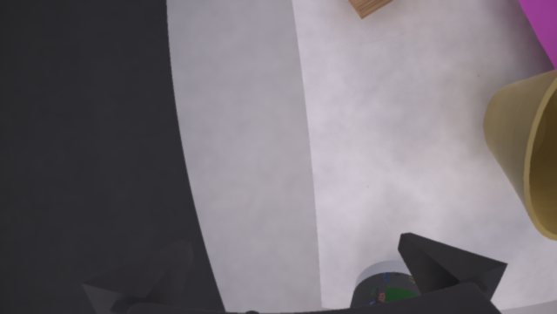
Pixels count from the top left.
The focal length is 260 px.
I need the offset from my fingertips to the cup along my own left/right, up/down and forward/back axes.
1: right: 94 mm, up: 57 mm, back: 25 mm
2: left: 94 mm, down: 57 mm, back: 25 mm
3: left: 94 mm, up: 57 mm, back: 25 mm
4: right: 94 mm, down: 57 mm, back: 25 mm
1

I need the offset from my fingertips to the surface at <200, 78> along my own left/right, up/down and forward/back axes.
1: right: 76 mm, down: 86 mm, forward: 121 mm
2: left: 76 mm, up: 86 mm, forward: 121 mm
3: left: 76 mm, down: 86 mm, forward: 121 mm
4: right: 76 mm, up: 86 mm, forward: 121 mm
2

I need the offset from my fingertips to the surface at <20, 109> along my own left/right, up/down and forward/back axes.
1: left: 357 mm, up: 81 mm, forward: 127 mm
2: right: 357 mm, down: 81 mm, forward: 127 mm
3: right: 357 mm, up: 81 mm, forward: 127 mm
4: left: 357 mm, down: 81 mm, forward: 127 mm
1

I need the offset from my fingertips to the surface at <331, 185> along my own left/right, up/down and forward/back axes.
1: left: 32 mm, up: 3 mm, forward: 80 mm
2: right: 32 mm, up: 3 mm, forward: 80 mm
2

